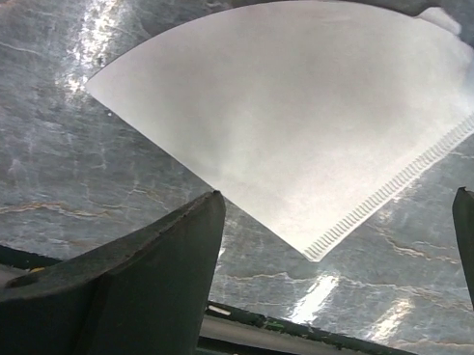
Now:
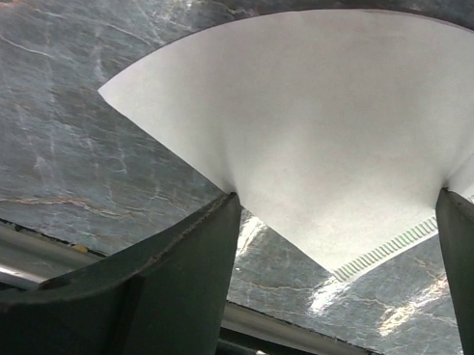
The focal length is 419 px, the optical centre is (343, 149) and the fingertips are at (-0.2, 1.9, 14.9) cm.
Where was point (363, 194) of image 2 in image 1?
[326, 167]
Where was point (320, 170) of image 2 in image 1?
[288, 147]
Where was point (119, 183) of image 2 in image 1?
[97, 180]
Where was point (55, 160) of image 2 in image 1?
[32, 161]
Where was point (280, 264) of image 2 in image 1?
[254, 250]
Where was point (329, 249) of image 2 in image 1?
[299, 227]
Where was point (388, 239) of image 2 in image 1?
[350, 210]
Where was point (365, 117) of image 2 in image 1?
[324, 93]
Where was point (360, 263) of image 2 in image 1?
[327, 239]
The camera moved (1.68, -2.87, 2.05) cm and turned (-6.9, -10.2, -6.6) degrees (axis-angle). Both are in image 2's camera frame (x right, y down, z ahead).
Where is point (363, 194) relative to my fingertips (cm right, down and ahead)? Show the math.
Match in image 1: (326, 167)
Lens distortion: small
With the camera's turn undone = (326, 167) rotated by (6.9, 10.2, 6.6) degrees = (402, 119)
Parallax in y = 119 - 194 = -75 px
Pixels from centre = 119 - 149 = -30 px
Depth = (focal length * move down - pixels from centre * move ahead) / parallax = (419 * (-2.87) - (-30) * 2.05) / (-75) = (-1202.53 - (-61.5)) / (-75) = -1141.03 / (-75) = 15.2 cm
Right of the camera = (x - centre x) * depth / focal length = (363 - 343) * 15.2 / 419 = 0.7 cm
Down from the camera = (y - centre y) * depth / focal length = (194 - 149) * 15.2 / 419 = 1.6 cm
Offset = (right, down, depth) - fingertips = (0.7, 1.6, 15.2) - (-0.2, 1.9, 14.9) = (0.9, -0.3, 0.3) cm
If I closed now, would that point be between the fingertips? yes
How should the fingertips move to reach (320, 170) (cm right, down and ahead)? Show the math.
Match in image 1: (288, 147)
Lens distortion: small
With the camera's turn undone = (288, 147) rotated by (6.9, 10.2, 6.6) degrees = (366, 94)
Parallax in y = 94 - 170 = -76 px
Pixels from centre = 94 - 149 = -55 px
Depth = (focal length * move down - pixels from centre * move ahead) / parallax = (419 * (-2.87) - (-55) * 2.05) / (-76) = (-1202.53 - (-112.75)) / (-76) = -1089.78 / (-76) = 14.3 cm
Right of the camera = (x - centre x) * depth / focal length = (320 - 343) * 14.3 / 419 = -0.8 cm
Down from the camera = (y - centre y) * depth / focal length = (170 - 149) * 14.3 / 419 = 0.7 cm
Offset = (right, down, depth) - fingertips = (-0.8, 0.7, 14.3) - (-0.2, 1.9, 14.9) = (-0.6, -1.2, -0.6) cm
If I closed now, would that point be between the fingertips? maybe
